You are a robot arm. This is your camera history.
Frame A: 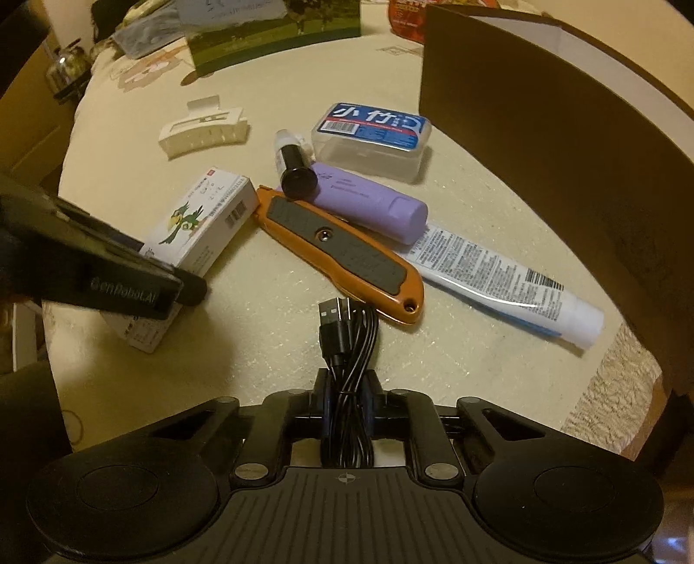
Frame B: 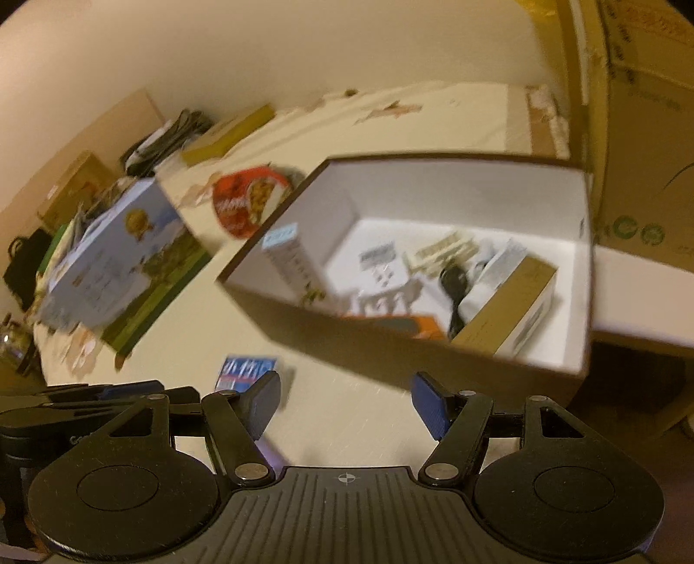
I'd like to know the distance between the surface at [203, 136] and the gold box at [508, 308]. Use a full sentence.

The estimated distance from the gold box at [508, 308] to the surface at [203, 136] is 1.476 m.

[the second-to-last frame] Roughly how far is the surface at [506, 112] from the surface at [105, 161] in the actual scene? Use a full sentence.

distance from the surface at [506, 112] to the surface at [105, 161] is roughly 0.426 m

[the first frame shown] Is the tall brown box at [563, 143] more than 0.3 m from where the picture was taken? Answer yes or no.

no

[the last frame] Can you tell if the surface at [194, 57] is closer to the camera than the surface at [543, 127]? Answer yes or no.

no

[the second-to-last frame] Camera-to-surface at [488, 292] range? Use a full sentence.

The camera is separated from the surface at [488, 292] by 0.175 m.

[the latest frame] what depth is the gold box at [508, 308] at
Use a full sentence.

Along the camera's viewing axis, the gold box at [508, 308] is 0.253 m out.

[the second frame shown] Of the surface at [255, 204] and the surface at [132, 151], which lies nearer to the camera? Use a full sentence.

Of the surface at [255, 204] and the surface at [132, 151], the one in front from the camera's view is the surface at [255, 204].

